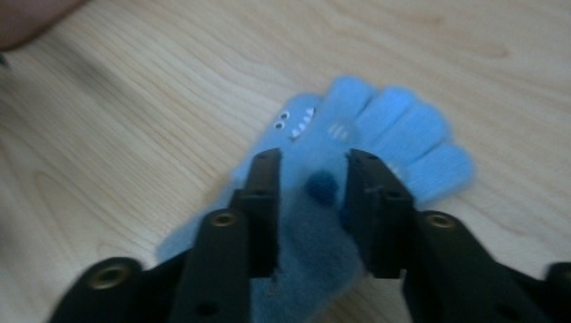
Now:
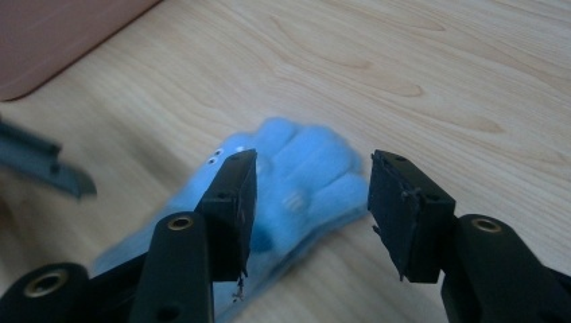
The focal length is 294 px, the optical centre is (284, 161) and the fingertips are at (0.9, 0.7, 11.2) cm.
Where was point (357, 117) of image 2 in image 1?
[435, 79]
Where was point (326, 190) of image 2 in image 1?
[423, 162]
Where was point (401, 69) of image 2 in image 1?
[479, 25]
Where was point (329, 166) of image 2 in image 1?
[421, 134]
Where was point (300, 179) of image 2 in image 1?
[392, 149]
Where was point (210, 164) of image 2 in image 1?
[279, 129]
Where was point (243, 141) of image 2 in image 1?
[312, 104]
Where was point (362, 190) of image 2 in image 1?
[467, 163]
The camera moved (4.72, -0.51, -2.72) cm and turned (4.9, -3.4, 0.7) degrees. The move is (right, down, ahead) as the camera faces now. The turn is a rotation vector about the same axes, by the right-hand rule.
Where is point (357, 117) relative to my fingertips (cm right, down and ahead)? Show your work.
In image 1: (435, 79)
Lens distortion: small
Without the rotation = (435, 79) rotated by (-4.9, 3.4, -0.7) degrees = (453, 101)
Shift in x = 453 - 357 = 96 px
Pixels from centre = 453 - 284 = 169 px
Depth = (focal length · move right - pixels from centre · move ahead) / shift = (294 · 4.72 - 169 · (-2.72)) / 96 = (1387.68 - (-459.68)) / 96 = 1847.36 / 96 = 19.2 cm
Right of the camera = (x - centre x) · depth / focal length = (357 - 284) · 19.2 / 294 = 4.8 cm
Down from the camera = (y - centre y) · depth / focal length = (117 - 161) · 19.2 / 294 = -2.9 cm
From the fingertips = (right, down, depth) - fingertips = (4.8, -2.9, 19.2) - (0.9, 0.7, 11.2) = (3.9, -3.6, 8.0) cm
Is that point where the fingertips would close? no
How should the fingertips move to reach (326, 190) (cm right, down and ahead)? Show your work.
In image 1: (423, 162)
Lens distortion: small
Without the rotation = (423, 162) rotated by (-4.9, 3.4, -0.7) degrees = (446, 186)
Shift in x = 446 - 326 = 120 px
Pixels from centre = 446 - 284 = 162 px
Depth = (focal length · move right - pixels from centre · move ahead) / shift = (294 · 4.72 - 162 · (-2.72)) / 120 = (1387.68 - (-440.64)) / 120 = 1828.32 / 120 = 15.2 cm
Right of the camera = (x - centre x) · depth / focal length = (326 - 284) · 15.2 / 294 = 2.2 cm
Down from the camera = (y - centre y) · depth / focal length = (190 - 161) · 15.2 / 294 = 1.5 cm
From the fingertips = (right, down, depth) - fingertips = (2.2, 1.5, 15.2) - (0.9, 0.7, 11.2) = (1.3, 0.8, 4.0) cm
Is that point where the fingertips would close? no
